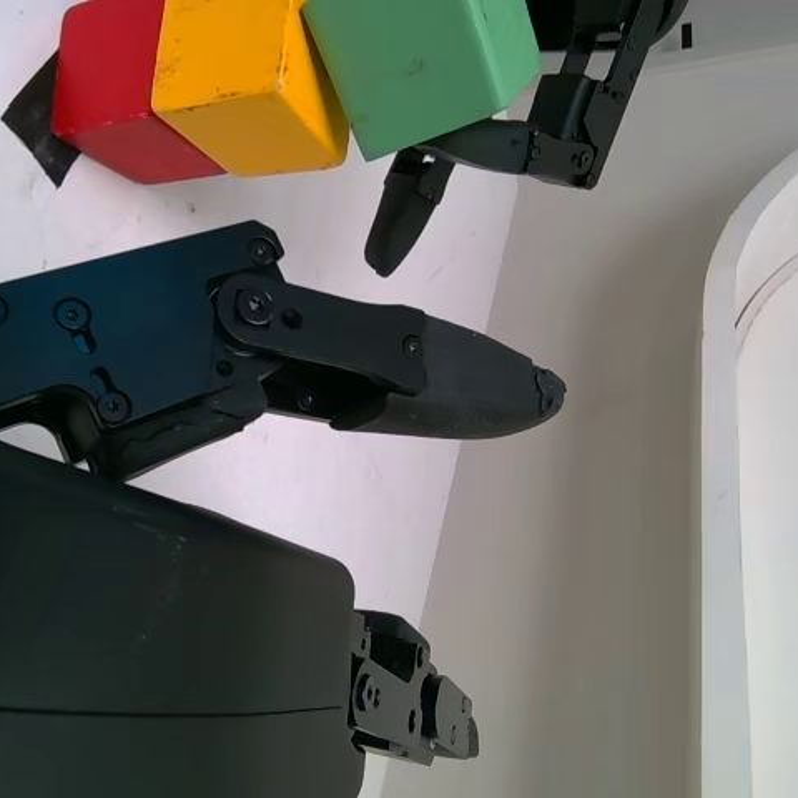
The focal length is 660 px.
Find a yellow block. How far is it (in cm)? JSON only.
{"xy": [243, 83], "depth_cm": 18.6}
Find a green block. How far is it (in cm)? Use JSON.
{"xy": [419, 67], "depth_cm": 18.8}
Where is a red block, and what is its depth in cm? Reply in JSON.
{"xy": [110, 37], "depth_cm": 21.4}
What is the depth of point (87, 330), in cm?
8.2
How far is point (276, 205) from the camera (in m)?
0.366
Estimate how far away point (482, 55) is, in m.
0.181
